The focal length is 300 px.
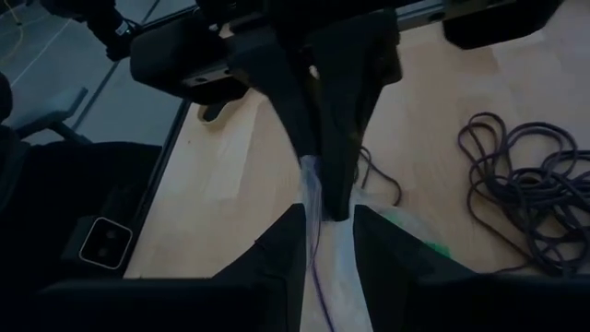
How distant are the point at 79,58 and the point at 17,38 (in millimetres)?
1884

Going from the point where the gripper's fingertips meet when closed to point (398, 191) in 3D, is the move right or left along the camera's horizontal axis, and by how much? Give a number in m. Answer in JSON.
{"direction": "right", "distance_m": 0.073}

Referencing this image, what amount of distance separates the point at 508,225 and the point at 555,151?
70mm

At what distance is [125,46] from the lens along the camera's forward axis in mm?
619

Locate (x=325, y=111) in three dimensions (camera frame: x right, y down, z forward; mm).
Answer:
(12, -24, 124)

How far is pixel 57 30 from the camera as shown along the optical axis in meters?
3.225

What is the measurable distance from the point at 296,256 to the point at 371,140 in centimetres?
22.8

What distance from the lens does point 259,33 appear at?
5.07 inches

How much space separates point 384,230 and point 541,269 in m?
0.171

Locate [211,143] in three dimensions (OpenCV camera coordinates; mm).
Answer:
(-106, -31, 370)

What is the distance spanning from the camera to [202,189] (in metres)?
0.332

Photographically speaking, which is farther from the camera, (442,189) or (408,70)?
(408,70)

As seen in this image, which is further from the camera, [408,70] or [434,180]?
[408,70]

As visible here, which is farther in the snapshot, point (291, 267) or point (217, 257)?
point (217, 257)

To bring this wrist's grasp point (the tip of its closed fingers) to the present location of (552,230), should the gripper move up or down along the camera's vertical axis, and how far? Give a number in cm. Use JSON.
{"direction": "down", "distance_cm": 2.2}

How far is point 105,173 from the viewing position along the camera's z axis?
44.7 centimetres

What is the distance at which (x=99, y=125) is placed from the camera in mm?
1970

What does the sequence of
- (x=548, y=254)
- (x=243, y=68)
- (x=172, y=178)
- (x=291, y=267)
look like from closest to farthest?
(x=291, y=267) < (x=243, y=68) < (x=548, y=254) < (x=172, y=178)

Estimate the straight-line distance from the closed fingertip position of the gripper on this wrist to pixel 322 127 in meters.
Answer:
0.039

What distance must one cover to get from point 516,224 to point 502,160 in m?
0.053

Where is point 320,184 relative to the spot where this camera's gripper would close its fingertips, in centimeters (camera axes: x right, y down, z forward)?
(-0.1, -1.1, 2.0)

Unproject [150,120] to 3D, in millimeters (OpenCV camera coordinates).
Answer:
(-874, -284, 1774)

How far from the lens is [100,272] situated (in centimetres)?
29.0

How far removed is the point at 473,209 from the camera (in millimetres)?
218

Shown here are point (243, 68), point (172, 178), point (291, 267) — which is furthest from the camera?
point (172, 178)

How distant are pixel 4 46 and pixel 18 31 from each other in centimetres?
28.9

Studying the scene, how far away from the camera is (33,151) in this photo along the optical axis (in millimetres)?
606
